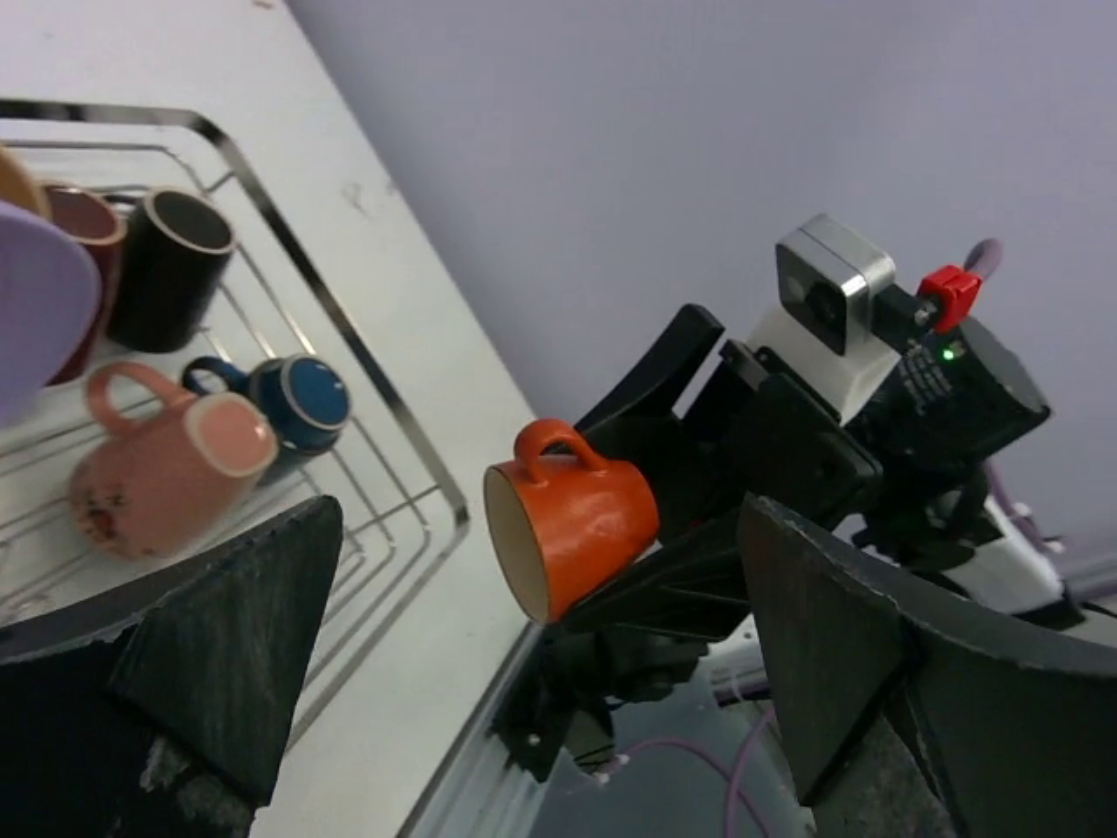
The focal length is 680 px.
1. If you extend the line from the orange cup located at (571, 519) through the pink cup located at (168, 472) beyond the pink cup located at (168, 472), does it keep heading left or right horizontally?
Left
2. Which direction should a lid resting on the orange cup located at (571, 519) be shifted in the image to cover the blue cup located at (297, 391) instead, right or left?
Left
